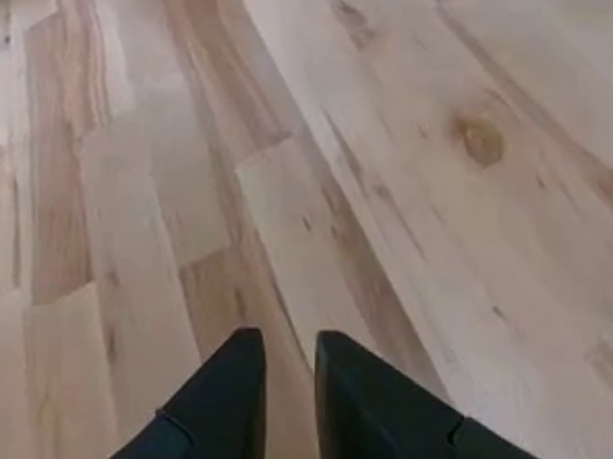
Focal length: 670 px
measured depth of the spot at pixel 303,209	32.6 centimeters
est. distance the spot at pixel 193,166 to the spot at pixel 197,92	6.4 centimeters
camera-to-spot at pixel 415,404 distance	8.0 centimeters
the spot at pixel 193,166/the spot at pixel 59,429 farther from lens	the spot at pixel 193,166
which farther the spot at pixel 324,147 or the spot at pixel 197,92	the spot at pixel 197,92
